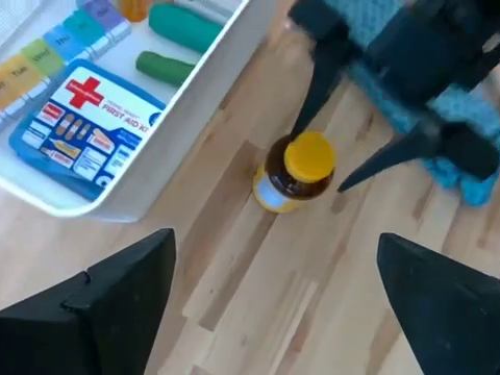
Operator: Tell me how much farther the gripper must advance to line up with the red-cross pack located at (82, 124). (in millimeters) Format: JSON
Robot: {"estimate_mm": 284}
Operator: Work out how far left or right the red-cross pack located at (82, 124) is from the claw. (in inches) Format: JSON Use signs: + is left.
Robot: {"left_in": 8}
